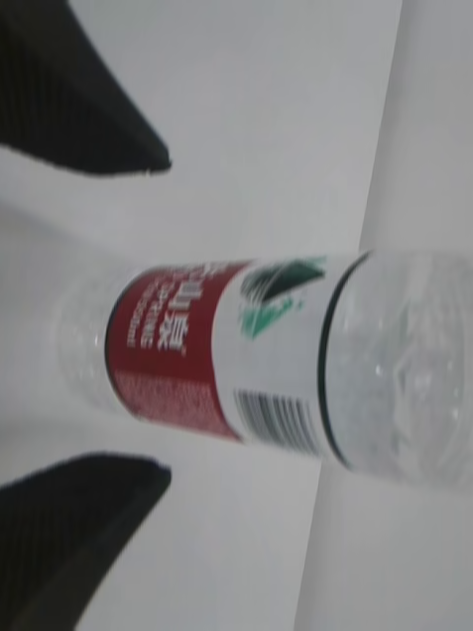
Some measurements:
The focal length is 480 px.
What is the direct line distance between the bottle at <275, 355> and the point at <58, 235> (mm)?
That's roughly 116 mm.
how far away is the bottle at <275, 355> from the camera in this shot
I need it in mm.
Approximately 129 mm.
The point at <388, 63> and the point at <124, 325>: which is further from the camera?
The point at <388, 63> is further.
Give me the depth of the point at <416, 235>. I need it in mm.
Roughly 399 mm from the viewpoint.
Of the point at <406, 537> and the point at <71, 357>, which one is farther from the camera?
That's the point at <406, 537>.
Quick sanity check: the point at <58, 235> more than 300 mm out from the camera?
no
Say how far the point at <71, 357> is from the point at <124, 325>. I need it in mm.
My estimate is 36 mm.
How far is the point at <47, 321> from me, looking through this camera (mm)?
About 196 mm.
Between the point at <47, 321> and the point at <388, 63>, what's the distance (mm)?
About 386 mm.
